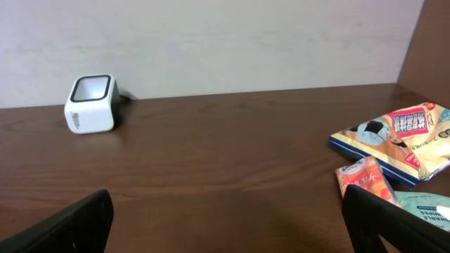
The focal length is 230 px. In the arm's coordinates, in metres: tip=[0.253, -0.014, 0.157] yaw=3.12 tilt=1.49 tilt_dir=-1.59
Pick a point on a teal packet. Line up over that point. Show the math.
Teal packet: at (419, 203)
Where the gripper would land: below the picture
Error right in the picture: about 0.221 m
Error up in the picture: about 0.124 m
Picture right, in the arm's axes = (cos(yaw), sin(yaw)) = (cos(3.12), sin(3.12)) = (-1.000, 0.022)
Picture up, in the arm's axes = (-sin(yaw), cos(yaw)) = (-0.022, -1.000)
Move = error right * picture right + error up * picture up = 0.221 * (-1.000, 0.022) + 0.124 * (-0.022, -1.000) = (-0.224, -0.119) m
Target = tip + move = (0.253, -0.014) + (-0.224, -0.119) = (0.029, -0.133) m
Length of the move = sqrt((-0.224)^2 + (-0.119)^2) = 0.254 m
Lined up before moving (within 0.02 m)? 0.254 >= 0.02, so no
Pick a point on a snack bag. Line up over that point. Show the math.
Snack bag: at (361, 174)
Where the gripper would land: below the picture
Error right in the picture: about 0.175 m
Error up in the picture: about 0.167 m
Picture right, in the arm's axes = (cos(yaw), sin(yaw)) = (cos(3.12), sin(3.12)) = (-1.000, 0.022)
Picture up, in the arm's axes = (-sin(yaw), cos(yaw)) = (-0.022, -1.000)
Move = error right * picture right + error up * picture up = 0.175 * (-1.000, 0.022) + 0.167 * (-0.022, -1.000) = (-0.179, -0.163) m
Target = tip + move = (0.253, -0.014) + (-0.179, -0.163) = (0.074, -0.177) m
Length of the move = sqrt((-0.179)^2 + (-0.163)^2) = 0.242 m
Lined up before moving (within 0.02 m)? 0.242 >= 0.02, so no
